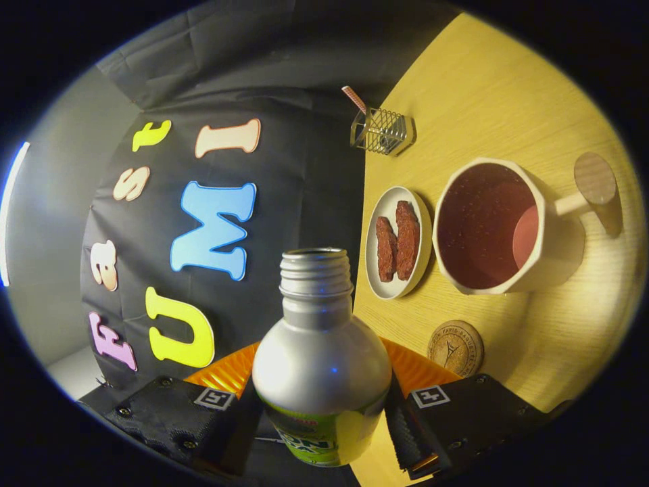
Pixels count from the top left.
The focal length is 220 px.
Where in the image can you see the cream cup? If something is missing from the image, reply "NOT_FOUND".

(490, 226)

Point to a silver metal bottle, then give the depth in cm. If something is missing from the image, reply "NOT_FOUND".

(320, 359), 7.5 cm

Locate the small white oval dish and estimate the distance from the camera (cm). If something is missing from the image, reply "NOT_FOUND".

(398, 241), 31.5 cm

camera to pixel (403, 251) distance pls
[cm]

29.4

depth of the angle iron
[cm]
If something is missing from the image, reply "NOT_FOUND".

NOT_FOUND

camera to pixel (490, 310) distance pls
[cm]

14.2

